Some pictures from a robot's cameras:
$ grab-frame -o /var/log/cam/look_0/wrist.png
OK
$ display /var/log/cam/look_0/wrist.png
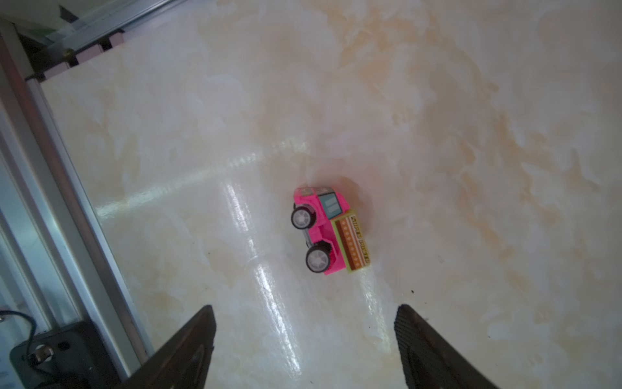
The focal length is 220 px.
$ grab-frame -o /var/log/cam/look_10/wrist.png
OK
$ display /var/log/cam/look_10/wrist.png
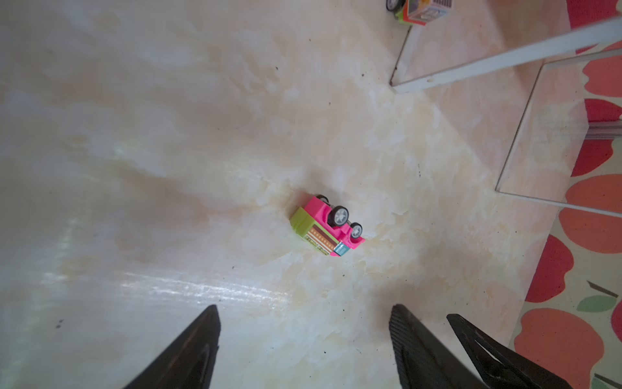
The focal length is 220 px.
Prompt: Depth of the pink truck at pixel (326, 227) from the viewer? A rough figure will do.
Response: 15 cm

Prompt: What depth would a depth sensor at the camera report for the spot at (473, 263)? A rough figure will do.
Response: 35 cm

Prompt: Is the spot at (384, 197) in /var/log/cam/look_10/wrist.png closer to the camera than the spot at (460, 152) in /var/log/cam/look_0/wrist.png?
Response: no

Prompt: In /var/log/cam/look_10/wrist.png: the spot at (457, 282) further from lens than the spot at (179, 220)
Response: yes

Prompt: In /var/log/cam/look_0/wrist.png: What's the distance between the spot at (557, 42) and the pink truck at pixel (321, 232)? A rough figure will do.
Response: 16 cm

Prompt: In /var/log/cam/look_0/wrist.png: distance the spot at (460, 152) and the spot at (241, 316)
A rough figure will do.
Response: 18 cm

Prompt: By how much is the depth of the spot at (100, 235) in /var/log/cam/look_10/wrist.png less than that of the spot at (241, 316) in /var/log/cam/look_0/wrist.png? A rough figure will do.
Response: 5 cm

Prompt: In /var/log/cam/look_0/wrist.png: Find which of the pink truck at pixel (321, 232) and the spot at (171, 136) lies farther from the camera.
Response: the spot at (171, 136)

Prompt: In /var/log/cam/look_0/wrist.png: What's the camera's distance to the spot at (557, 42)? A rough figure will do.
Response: 12 cm

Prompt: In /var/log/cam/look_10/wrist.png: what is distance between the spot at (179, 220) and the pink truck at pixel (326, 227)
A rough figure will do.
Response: 9 cm

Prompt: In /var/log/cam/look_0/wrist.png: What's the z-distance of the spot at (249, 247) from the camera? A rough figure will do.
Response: 15 cm

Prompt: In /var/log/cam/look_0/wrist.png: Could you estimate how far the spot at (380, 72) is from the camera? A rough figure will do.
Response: 13 cm

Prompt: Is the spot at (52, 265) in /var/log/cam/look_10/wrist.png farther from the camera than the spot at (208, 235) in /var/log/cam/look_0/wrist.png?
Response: no

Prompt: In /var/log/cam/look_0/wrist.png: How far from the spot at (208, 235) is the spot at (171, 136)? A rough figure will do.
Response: 7 cm

